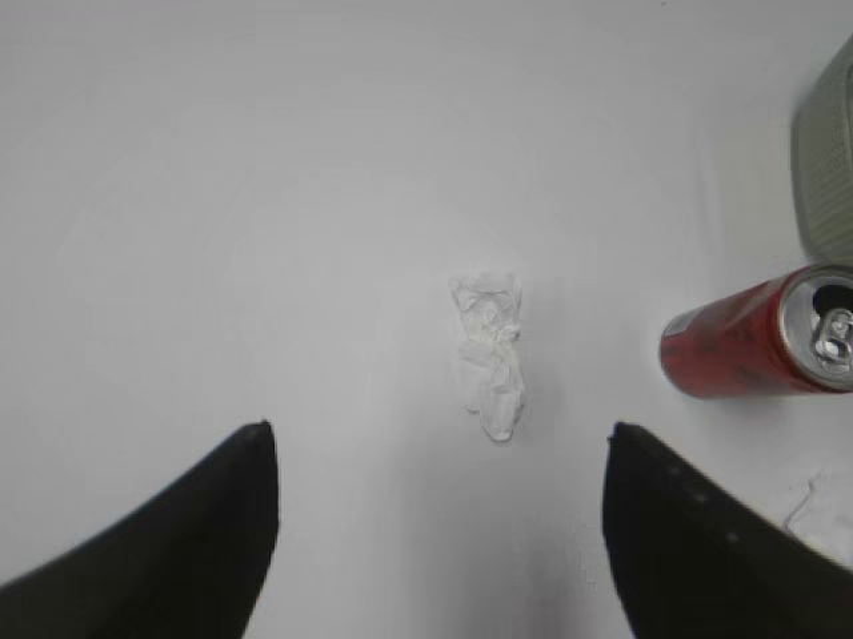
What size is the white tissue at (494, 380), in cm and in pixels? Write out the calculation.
True size ≈ 10.1 cm
Opposite edges: (483, 273), (501, 440)
Size in the image = √((501 - 483)² + (440 - 273)²) = 168 px
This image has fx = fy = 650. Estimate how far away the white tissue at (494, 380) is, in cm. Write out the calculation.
Depth = focal length · true size / size in the image = 650 · 10.1 / 168 = 39.1 cm
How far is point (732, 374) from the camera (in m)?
0.32
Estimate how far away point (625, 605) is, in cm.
11.0
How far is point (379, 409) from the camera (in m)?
0.41
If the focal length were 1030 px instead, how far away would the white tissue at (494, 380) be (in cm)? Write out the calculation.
Depth = focal length · true size / size in the image = 1030 · 10.1 / 168 = 61.9 cm
